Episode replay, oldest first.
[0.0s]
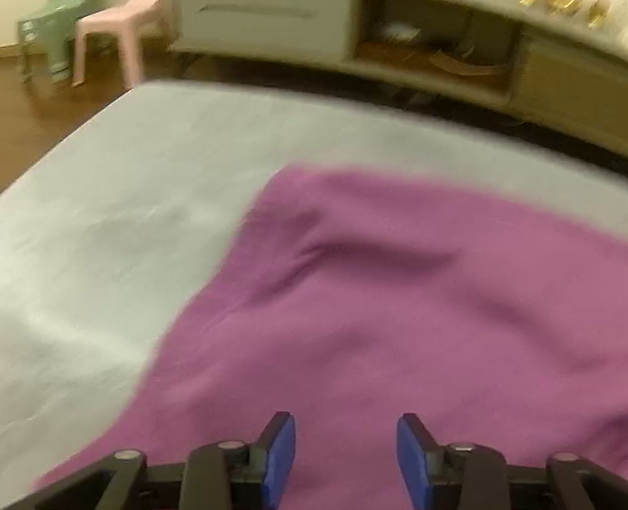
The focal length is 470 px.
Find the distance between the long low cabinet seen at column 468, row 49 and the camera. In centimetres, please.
roughly 141 centimeters

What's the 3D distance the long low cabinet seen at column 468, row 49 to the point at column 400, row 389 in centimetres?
roughly 149 centimeters

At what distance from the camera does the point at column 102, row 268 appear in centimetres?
roughly 31 centimeters

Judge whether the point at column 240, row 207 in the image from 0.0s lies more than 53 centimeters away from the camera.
no

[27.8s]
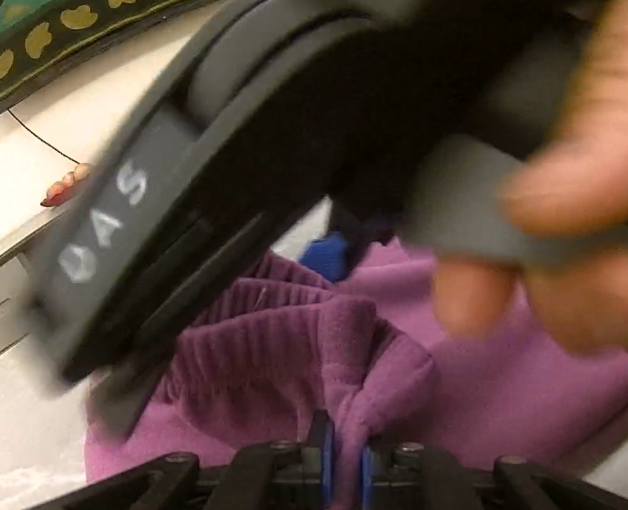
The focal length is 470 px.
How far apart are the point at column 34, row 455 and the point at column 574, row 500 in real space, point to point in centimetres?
roughly 33 centimeters

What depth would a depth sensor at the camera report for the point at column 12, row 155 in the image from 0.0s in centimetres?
roughly 139 centimeters

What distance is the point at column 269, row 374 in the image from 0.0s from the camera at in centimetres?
roughly 22 centimeters

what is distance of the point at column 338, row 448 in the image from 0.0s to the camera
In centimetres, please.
roughly 19 centimeters

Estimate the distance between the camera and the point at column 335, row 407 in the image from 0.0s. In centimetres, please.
roughly 21 centimeters

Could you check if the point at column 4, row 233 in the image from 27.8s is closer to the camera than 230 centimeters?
yes

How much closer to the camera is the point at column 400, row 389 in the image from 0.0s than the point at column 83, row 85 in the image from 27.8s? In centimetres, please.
125 centimeters

